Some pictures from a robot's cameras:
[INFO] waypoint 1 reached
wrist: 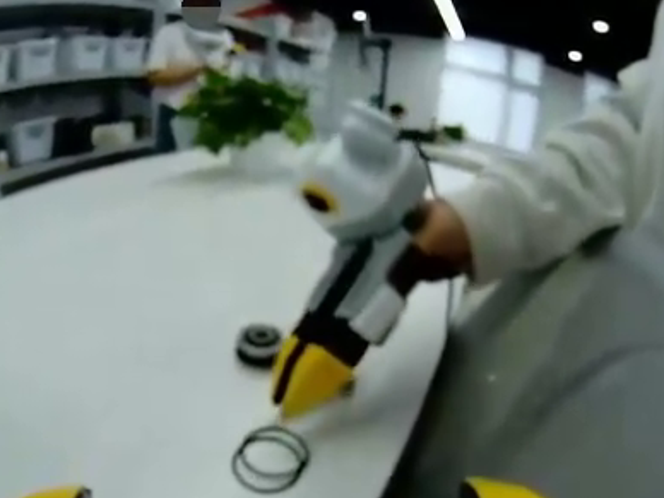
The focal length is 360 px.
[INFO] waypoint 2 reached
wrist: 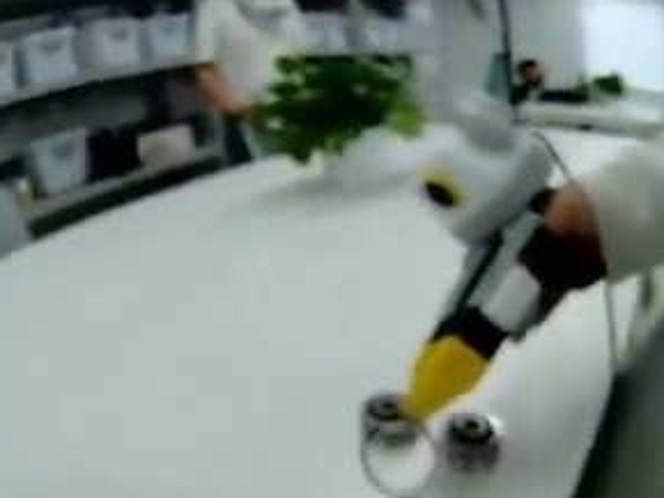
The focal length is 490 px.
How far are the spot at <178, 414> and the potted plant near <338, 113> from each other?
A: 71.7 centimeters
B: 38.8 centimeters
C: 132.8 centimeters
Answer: A
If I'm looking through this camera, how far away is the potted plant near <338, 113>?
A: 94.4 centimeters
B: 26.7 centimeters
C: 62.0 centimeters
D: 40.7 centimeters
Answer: A
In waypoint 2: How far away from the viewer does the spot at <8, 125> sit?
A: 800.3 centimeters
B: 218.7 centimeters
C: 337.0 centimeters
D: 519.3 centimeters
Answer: B
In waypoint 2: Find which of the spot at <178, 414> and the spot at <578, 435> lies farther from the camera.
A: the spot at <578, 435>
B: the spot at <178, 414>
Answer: B
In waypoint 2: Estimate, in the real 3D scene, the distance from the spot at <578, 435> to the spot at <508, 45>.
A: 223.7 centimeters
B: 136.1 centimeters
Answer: A
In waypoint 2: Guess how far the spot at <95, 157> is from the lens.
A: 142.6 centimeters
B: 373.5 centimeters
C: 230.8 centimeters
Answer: C
